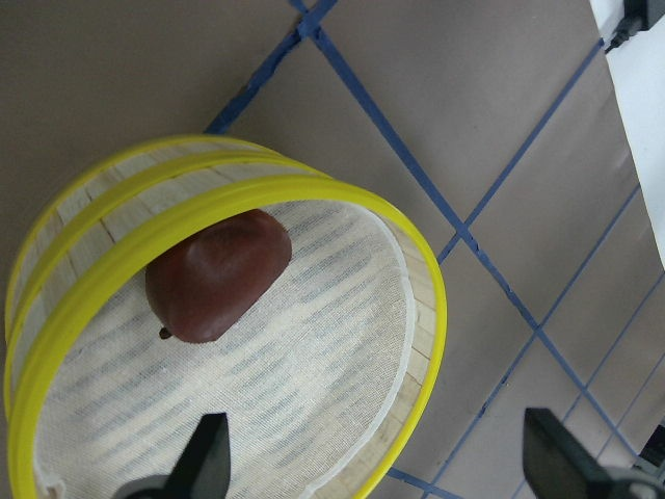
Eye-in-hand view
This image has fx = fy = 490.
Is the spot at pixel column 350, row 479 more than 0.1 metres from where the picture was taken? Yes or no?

Yes

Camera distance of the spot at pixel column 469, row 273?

Roughly 0.51 metres

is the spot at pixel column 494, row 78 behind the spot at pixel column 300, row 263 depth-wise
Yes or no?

Yes

